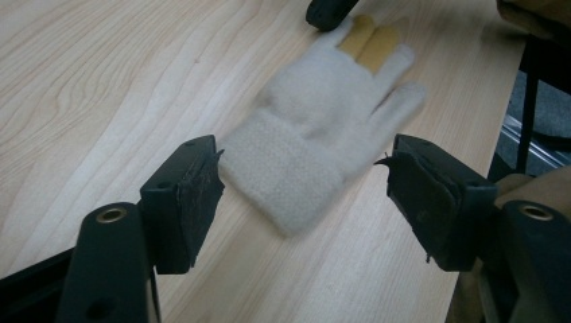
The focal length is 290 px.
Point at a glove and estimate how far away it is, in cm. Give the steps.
Location: (326, 120)
Edges: (279, 72), (371, 164)
Span in the image = √((371 − 279)² + (164 − 72)²) = 130 px
Actual span ≈ 9.0 cm
Depth = focal length × actual span ÷ span in the image = 290 × 9.0 ÷ 130 = 20.1 cm
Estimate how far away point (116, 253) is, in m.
0.06
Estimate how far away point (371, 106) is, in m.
0.22
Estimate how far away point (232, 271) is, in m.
0.17
